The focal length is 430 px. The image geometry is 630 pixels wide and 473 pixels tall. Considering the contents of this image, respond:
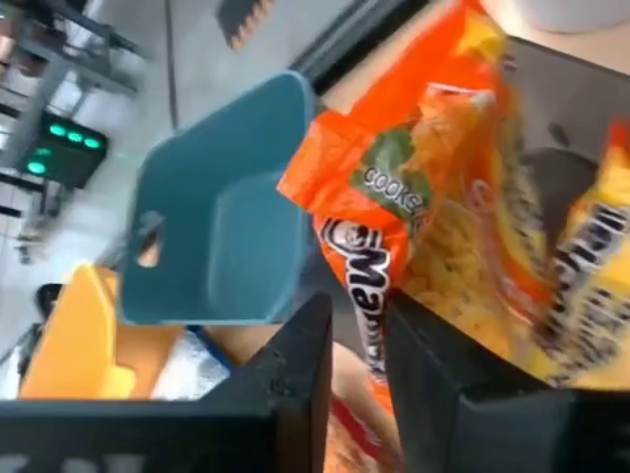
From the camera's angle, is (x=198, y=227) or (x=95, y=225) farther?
(x=95, y=225)

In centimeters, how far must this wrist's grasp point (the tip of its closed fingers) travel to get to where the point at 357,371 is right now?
16.3

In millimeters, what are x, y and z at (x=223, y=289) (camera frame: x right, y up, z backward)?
(-79, -46, -371)

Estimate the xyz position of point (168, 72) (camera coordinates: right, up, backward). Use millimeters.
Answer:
(-949, 1059, -2751)

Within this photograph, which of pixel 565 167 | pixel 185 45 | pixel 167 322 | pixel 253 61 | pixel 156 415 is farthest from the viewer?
pixel 185 45

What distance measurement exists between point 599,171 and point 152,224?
317 millimetres

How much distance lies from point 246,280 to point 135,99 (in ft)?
10.210

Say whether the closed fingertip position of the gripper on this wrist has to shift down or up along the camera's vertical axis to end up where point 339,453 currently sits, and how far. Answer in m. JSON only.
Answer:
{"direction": "down", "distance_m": 0.091}

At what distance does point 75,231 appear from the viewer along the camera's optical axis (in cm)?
312.4

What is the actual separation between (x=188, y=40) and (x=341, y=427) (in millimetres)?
2902

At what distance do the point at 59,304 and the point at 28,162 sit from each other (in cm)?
316.4

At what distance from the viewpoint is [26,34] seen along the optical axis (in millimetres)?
2751

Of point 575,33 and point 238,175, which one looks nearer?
point 575,33

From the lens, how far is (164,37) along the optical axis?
295.0 cm

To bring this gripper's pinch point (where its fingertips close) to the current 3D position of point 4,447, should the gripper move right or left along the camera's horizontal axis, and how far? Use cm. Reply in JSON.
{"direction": "left", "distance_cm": 3.6}

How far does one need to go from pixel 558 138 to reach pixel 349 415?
0.181 metres

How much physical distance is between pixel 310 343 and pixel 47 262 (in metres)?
3.911

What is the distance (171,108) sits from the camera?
8.491 ft

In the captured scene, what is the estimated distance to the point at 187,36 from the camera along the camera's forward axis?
8.868 ft

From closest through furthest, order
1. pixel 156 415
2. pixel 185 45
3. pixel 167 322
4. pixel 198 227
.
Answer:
pixel 156 415
pixel 167 322
pixel 198 227
pixel 185 45

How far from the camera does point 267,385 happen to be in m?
0.060

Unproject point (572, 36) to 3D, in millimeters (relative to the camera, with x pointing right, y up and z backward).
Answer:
(132, 102, -216)

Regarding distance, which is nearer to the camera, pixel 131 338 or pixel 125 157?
pixel 131 338

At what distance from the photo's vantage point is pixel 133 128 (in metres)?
2.934

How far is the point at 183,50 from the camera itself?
2.694m

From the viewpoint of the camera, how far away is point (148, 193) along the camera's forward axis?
359mm

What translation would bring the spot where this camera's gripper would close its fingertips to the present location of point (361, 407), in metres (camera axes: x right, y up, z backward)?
(0.017, -0.082, -0.141)
